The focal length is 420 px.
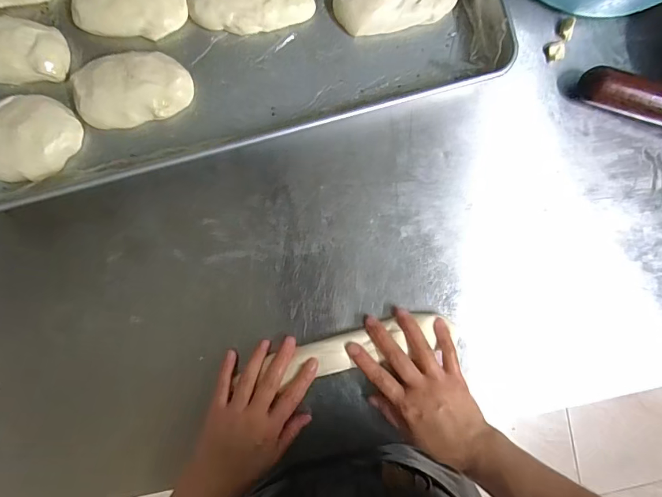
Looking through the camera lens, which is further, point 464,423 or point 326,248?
point 326,248

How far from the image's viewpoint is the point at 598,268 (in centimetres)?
56.5

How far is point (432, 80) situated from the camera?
1.589 ft

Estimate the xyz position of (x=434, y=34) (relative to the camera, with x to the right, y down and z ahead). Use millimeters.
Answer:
(121, -248, 490)

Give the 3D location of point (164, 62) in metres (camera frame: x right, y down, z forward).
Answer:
(-0.175, -0.196, 0.446)

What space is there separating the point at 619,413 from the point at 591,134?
1330mm

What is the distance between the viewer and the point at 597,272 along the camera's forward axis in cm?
56.7

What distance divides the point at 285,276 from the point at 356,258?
0.083 meters

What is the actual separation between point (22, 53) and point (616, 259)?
72.6 centimetres

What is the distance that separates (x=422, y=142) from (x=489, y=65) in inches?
4.13

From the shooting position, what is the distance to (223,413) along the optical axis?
0.427 m

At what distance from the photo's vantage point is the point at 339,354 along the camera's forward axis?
453 millimetres

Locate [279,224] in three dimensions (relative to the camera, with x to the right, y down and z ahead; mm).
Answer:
(-58, -26, 476)

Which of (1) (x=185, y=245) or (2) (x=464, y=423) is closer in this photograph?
(2) (x=464, y=423)

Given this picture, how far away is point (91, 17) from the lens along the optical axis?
1.447 ft

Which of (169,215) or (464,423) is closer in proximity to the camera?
(464,423)

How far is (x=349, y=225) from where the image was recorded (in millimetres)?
476

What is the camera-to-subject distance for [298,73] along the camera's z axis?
1.568 ft

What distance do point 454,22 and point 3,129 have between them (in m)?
0.498

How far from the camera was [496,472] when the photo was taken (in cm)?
38.8

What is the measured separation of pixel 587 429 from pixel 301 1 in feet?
5.211
